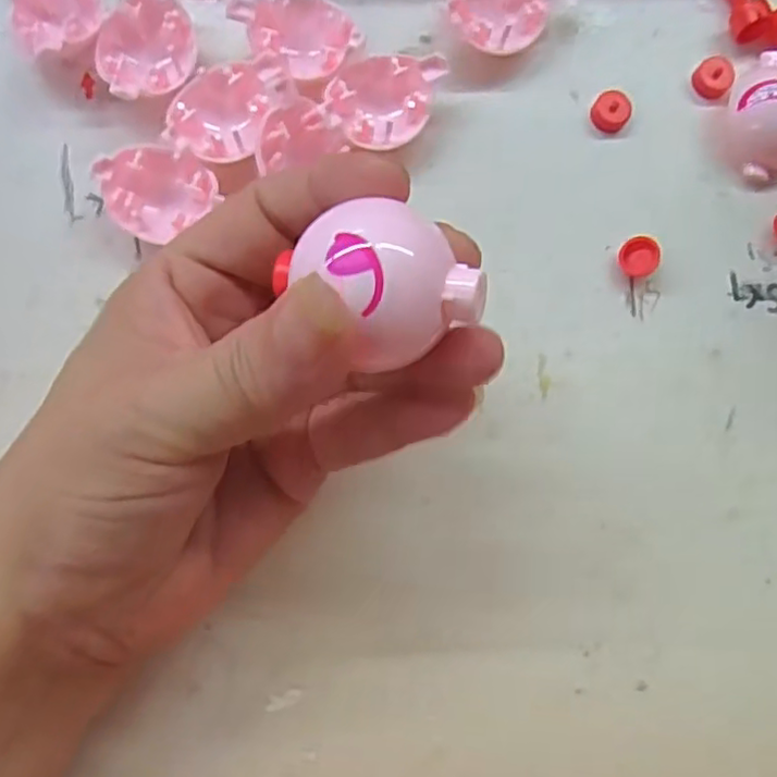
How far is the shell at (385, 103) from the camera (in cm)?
21.7
